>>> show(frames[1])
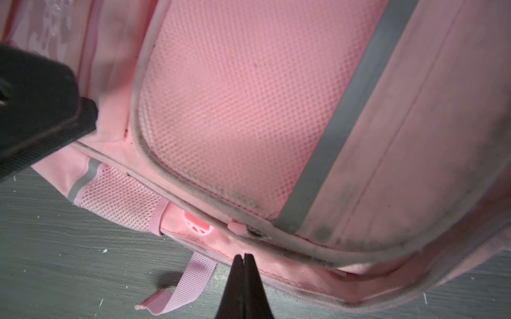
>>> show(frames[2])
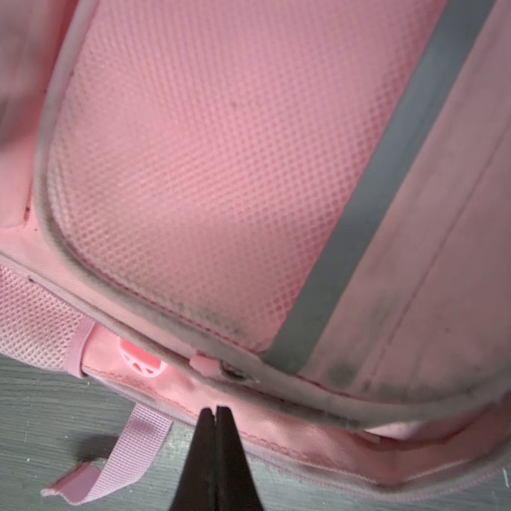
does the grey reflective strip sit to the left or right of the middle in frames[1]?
Right
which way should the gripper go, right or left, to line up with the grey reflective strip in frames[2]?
Right
